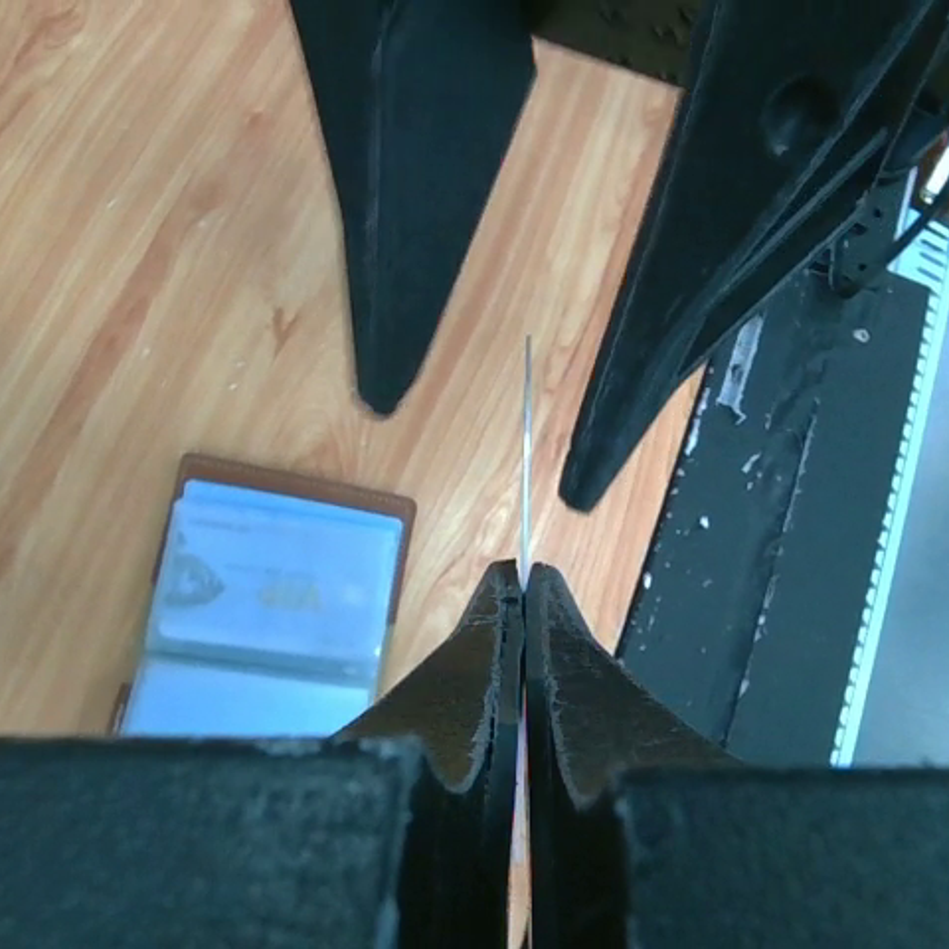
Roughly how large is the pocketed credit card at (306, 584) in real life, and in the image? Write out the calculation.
Real size ≈ 9.4 cm
Edges: (162, 560), (388, 598)
Apparent size = √((388 − 162)² + (598 − 560)²) = 229 px
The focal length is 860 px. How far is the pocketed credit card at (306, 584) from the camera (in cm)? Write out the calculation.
Depth = focal length × real size ÷ apparent size = 860 × 9.4 ÷ 229 = 35.3 cm
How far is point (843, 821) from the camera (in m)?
0.031
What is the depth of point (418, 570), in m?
0.390
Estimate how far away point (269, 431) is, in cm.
38.7
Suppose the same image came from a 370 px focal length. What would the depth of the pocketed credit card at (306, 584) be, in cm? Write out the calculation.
Depth = focal length × real size ÷ apparent size = 370 × 9.4 ÷ 229 = 15.2 cm
